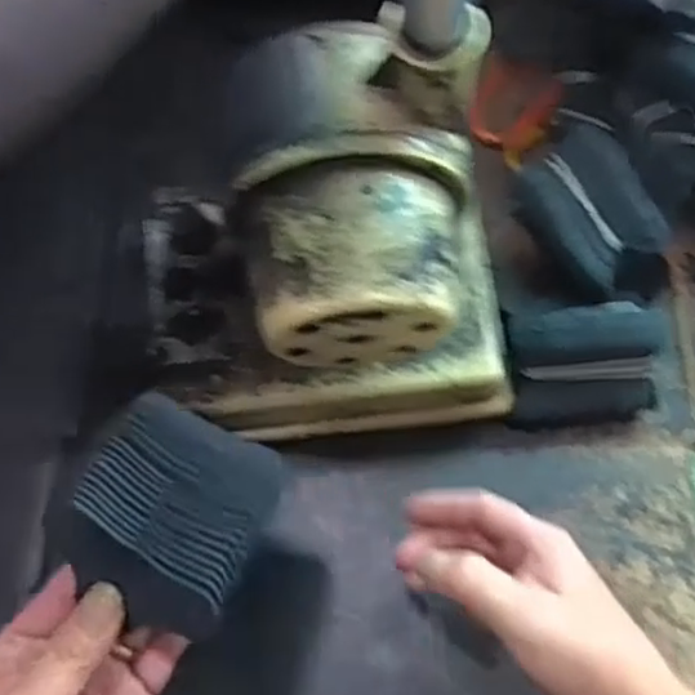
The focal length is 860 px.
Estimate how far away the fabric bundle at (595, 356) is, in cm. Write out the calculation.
Edge pixels: (506, 342), (665, 342)
True span ≈ 9.7 cm
Span in pixels = 665 - 506 = 159 px
Depth = focal length · true span / span in pixels = 860 · 9.7 / 159 = 52.5 cm
